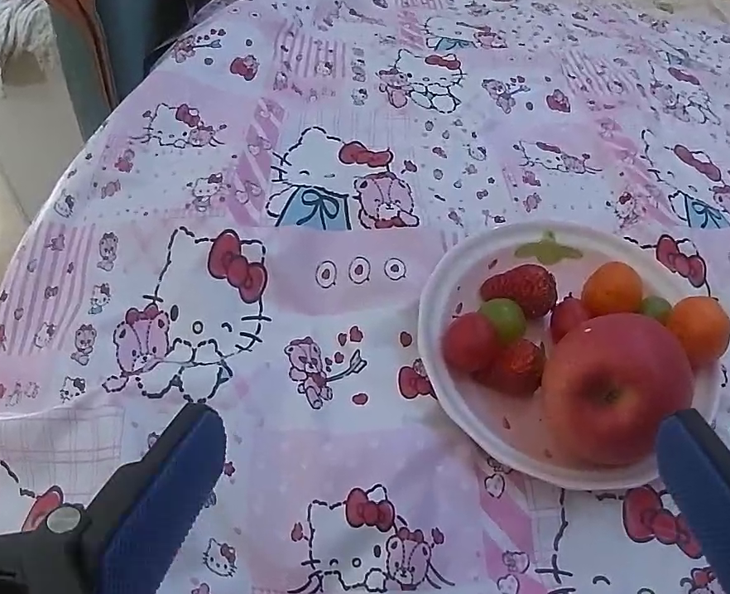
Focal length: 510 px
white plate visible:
Y.
